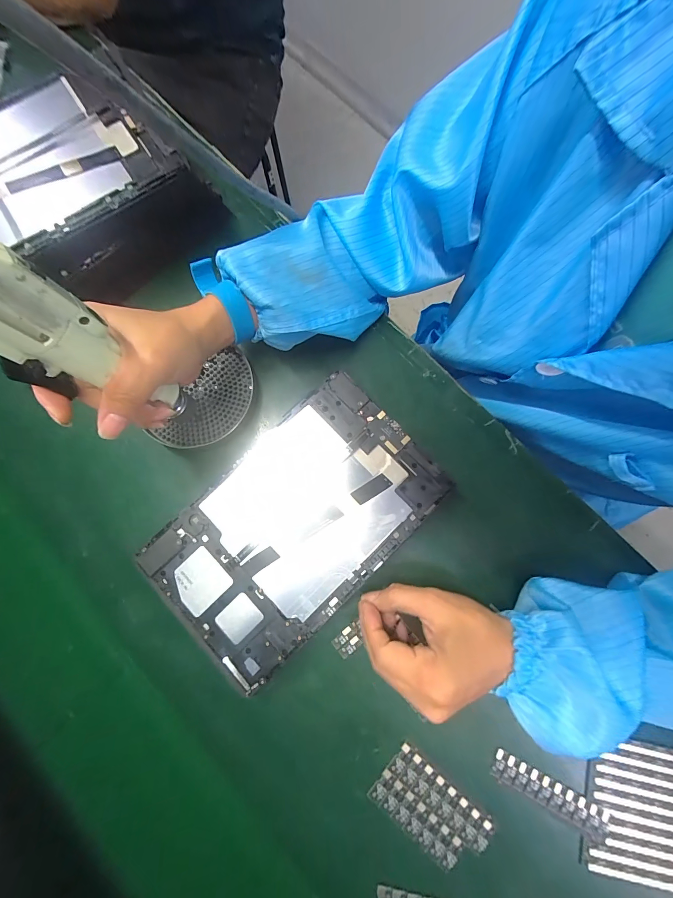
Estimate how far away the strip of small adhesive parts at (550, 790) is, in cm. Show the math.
Edge pixels: (493, 758), (608, 832)
Physical size ≈ 11.1 cm
Size in the image = √((608 - 493)² + (832 - 758)²) = 137 px
Focal length ≈ 330 px
Depth = focal length × physical size / size in the image = 330 × 11.1 / 137 = 26.7 cm
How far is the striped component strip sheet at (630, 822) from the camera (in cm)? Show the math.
Edge pixels: (633, 741), (632, 883)
Physical size ≈ 11.5 cm
Size in the image = √((633 - 632)² + (883 - 741)²) = 142 px
Depth = focal length × physical size / size in the image = 330 × 11.5 / 142 = 26.7 cm
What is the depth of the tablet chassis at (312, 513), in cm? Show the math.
Edge pixels: (395, 420), (186, 629)
Physical size ≈ 25.4 cm
Size in the image = √((395 - 186)² + (629 - 420)²) = 296 px
Depth = focal length × physical size / size in the image = 330 × 25.4 / 296 = 28.3 cm
